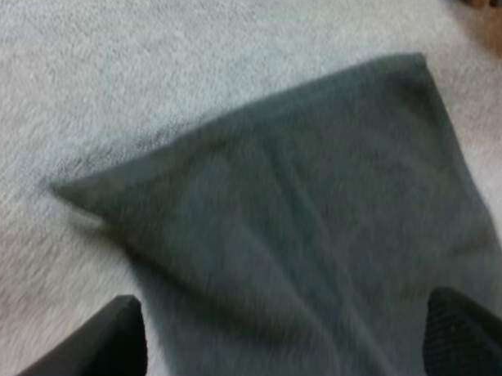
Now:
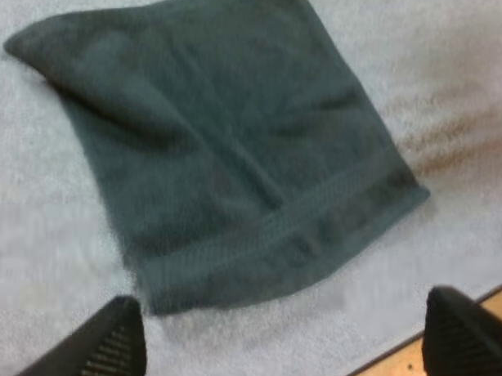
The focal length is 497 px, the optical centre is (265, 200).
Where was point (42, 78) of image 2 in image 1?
[100, 225]
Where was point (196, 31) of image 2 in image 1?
[308, 142]
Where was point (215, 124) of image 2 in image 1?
[326, 285]
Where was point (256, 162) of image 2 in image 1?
[373, 339]
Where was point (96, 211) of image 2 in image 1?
out of view
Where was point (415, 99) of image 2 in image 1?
out of view
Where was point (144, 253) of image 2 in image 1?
out of view
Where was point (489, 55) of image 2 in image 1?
out of view
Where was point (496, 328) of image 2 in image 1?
on the gripper
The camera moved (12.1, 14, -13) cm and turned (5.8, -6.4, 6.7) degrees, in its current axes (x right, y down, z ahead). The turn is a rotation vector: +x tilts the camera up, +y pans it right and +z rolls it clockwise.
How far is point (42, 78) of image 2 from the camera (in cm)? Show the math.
In image 1: (100, 225)
Lens distortion: small
Corrected for the turn = (100, 225) rotated by (-5.8, 6.4, -6.7) degrees = (165, 290)
Parallax in y = 290 - 78 = 212 px
Pixels from centre = 290 - 200 = 90 px
Depth = (focal length * move down - pixels from centre * move ahead) / parallax = (497 * 14 - 90 * (-13)) / 212 = (6958 - (-1170)) / 212 = 8128 / 212 = 38.3 cm
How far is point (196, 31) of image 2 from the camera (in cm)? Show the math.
In image 1: (308, 142)
Lens distortion: small
Corrected for the turn = (308, 142) rotated by (-5.8, 6.4, -6.7) degrees = (360, 184)
Parallax in x = 360 - 196 = 164 px
Pixels from centre = 360 - 265 = 95 px
Depth = (focal length * move right - pixels from centre * move ahead) / parallax = (497 * 12.1 - 95 * (-13)) / 164 = (6013.7 - (-1235)) / 164 = 7248.7 / 164 = 44.2 cm
